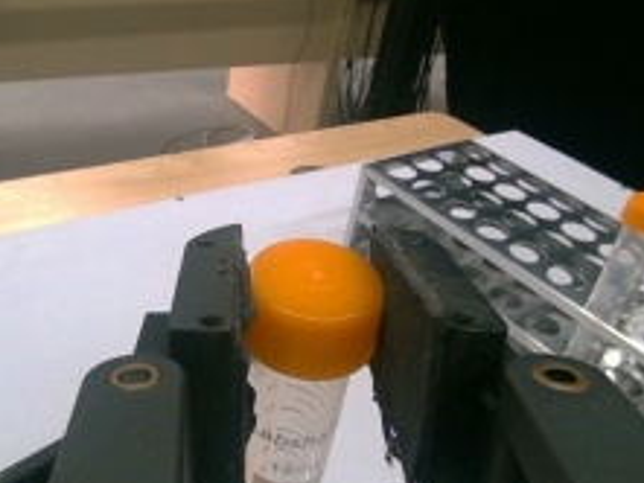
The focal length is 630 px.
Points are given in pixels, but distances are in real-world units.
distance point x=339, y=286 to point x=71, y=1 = 5.1 feet
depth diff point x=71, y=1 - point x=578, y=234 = 3.5 feet
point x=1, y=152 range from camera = 5.9 feet
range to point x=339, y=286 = 0.3 feet
